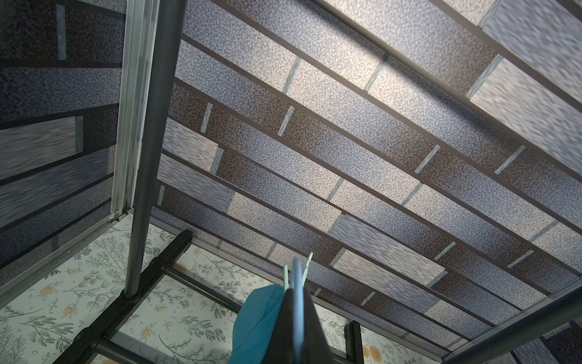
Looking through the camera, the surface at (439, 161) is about 19 inches away.
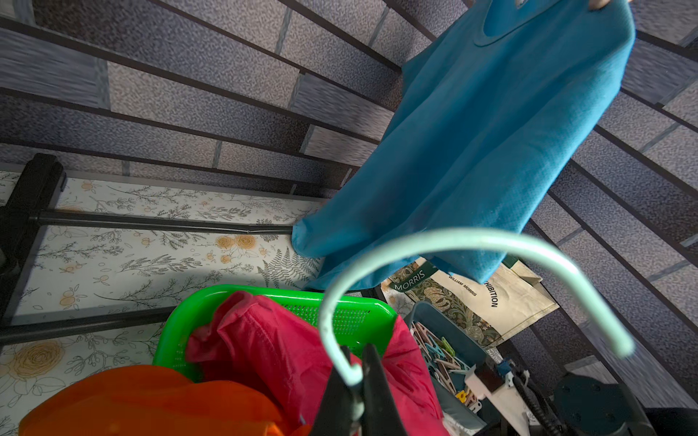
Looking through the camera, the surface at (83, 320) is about 12 inches away.
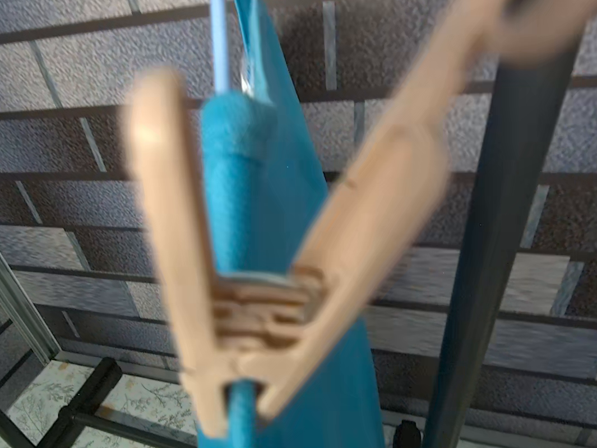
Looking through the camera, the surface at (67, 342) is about 31 inches away.
